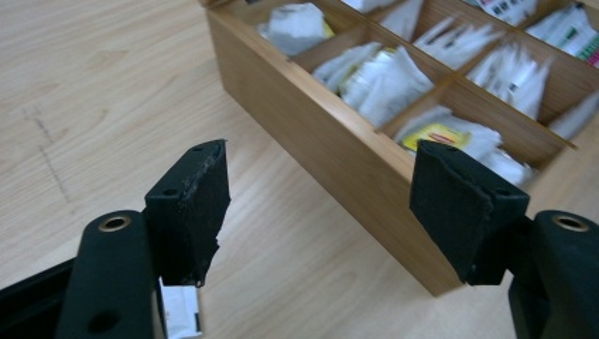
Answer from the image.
The wooden tea box at (332, 151) or the spot at (281, 184): which one is nearer the camera? Answer: The wooden tea box at (332, 151)
Along the viewing direction, how far away is the spot at (366, 38)? Answer: Roughly 209 millimetres
Estimate how far from the lens the spot at (219, 202) is. Answer: Roughly 88 millimetres
Does the yellow-labelled bag at (442, 133) appear deeper in the image than the spot at (74, 54)? Answer: Nope
How far is the small white sachet at (180, 311) from me, looking through this camera? Answer: Roughly 175 millimetres
